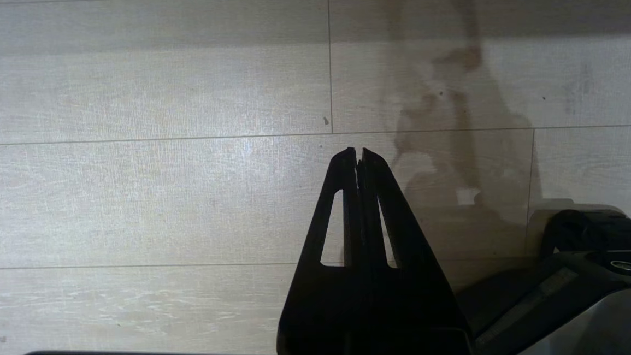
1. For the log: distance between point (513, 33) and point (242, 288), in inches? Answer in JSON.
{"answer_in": 21.2}
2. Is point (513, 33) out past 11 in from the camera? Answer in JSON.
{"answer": true}
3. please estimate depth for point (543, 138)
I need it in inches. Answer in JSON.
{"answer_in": 19.3}
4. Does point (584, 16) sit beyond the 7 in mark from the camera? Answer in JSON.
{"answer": true}
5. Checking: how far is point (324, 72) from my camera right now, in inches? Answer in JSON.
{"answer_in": 19.4}
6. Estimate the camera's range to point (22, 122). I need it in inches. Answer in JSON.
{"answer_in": 20.9}
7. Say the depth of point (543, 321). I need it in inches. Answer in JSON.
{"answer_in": 11.7}
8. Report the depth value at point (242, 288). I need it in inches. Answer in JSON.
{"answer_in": 22.0}
